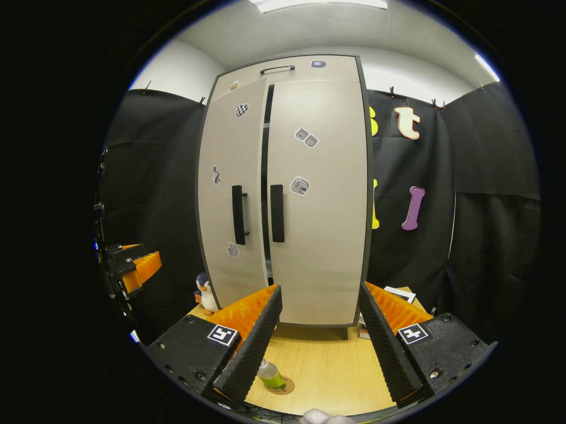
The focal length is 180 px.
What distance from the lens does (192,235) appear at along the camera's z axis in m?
0.851

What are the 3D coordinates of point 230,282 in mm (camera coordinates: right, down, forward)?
(-172, 238, 487)

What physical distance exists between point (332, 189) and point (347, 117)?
8.70 inches

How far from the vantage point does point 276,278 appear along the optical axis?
0.435 metres

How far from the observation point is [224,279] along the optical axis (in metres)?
0.493

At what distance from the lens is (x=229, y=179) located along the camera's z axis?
45.0cm

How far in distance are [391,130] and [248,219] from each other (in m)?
1.020

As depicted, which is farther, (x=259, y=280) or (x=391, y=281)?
(x=391, y=281)

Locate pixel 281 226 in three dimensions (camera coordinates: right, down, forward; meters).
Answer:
(-0.004, 0.037, 0.407)

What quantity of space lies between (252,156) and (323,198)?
21.3cm

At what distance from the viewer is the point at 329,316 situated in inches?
16.28

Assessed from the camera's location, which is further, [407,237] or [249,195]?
[407,237]

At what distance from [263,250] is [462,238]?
1.202m

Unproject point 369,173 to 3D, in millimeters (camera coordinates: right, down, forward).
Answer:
(194, -106, 368)

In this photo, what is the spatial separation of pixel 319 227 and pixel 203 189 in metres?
0.354

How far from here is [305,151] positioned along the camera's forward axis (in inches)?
15.11

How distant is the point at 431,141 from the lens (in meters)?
0.767

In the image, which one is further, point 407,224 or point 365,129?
point 407,224

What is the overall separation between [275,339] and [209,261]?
381 millimetres

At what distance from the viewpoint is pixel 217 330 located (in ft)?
0.226

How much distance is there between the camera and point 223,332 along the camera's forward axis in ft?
0.221

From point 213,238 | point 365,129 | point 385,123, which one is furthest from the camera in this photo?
point 385,123

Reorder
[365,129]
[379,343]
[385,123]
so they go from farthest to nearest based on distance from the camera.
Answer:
1. [385,123]
2. [365,129]
3. [379,343]
